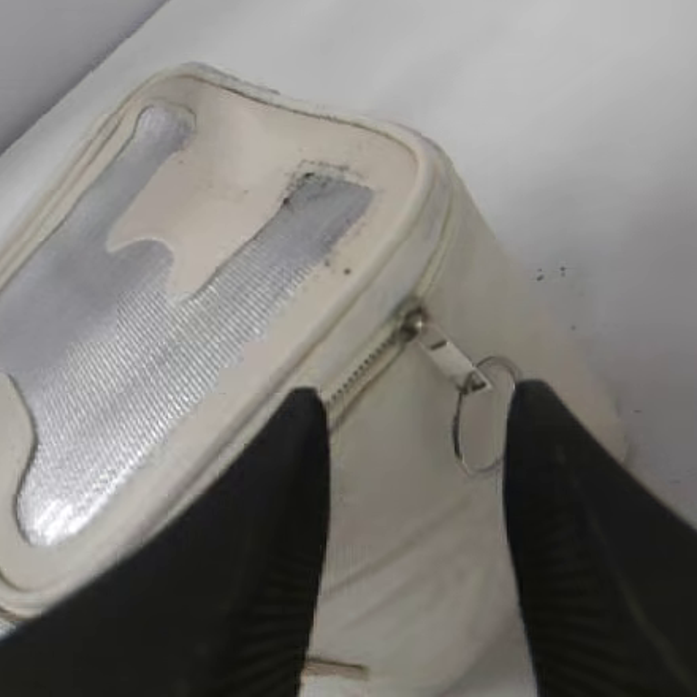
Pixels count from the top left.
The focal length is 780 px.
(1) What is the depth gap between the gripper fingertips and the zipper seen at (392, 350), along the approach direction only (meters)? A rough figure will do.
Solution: 0.06 m or so.
